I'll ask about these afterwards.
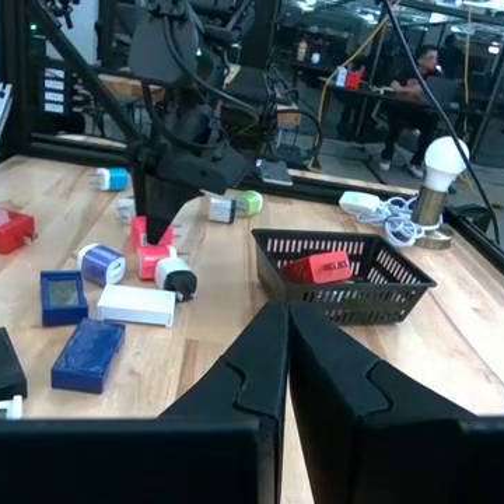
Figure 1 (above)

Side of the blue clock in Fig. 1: left.
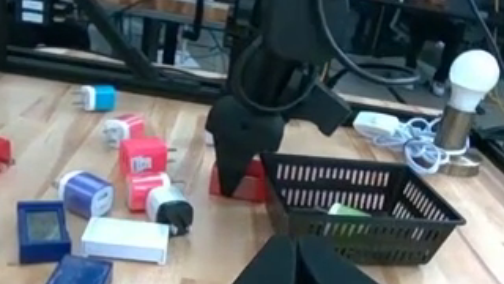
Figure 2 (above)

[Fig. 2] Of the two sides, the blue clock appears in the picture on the left.
